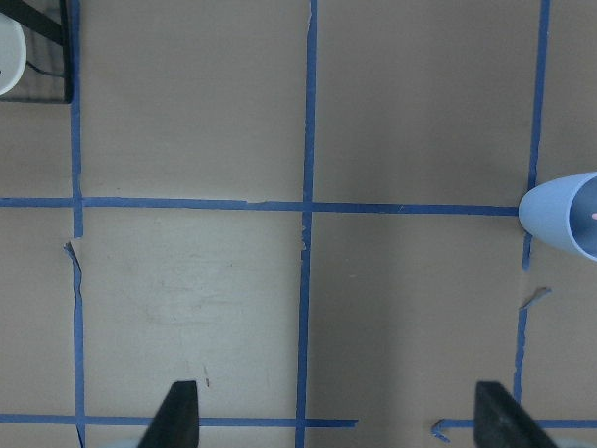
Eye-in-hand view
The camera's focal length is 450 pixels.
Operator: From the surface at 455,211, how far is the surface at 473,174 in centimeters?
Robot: 4.3 centimetres
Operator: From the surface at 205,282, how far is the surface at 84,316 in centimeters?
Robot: 13.2 centimetres
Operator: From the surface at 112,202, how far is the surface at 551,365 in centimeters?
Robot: 50.7 centimetres
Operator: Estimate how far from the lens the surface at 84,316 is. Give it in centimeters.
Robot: 48.0 centimetres
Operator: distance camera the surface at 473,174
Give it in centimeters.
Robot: 47.9 centimetres
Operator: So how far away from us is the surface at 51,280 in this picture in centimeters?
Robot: 47.6 centimetres
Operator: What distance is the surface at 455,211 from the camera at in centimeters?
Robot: 48.2 centimetres
